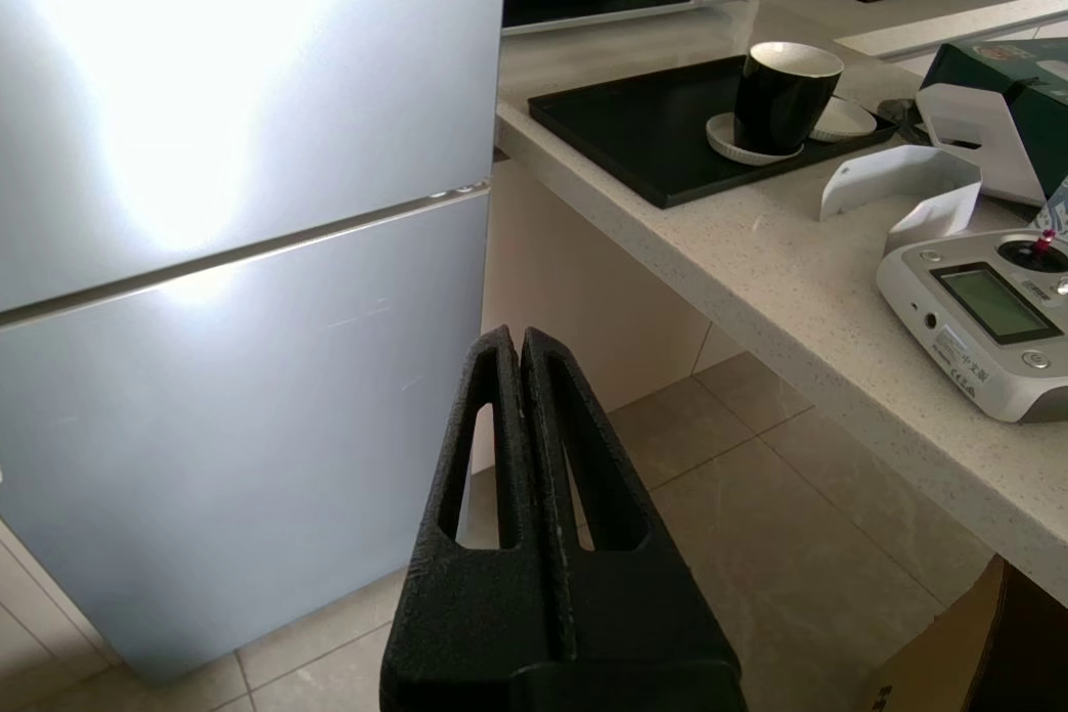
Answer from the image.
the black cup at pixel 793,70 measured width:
82mm
